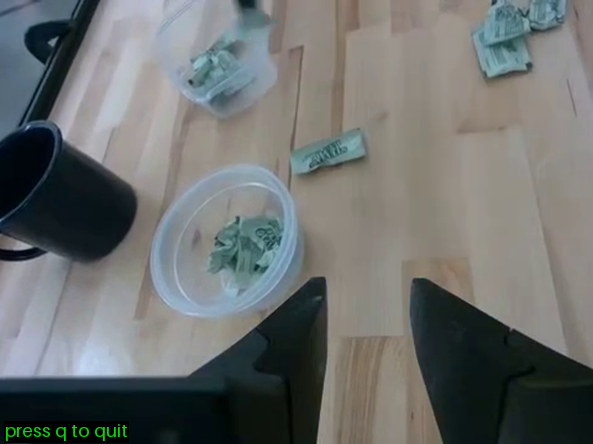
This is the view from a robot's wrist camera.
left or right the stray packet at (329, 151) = Left
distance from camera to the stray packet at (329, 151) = 31.8 centimetres
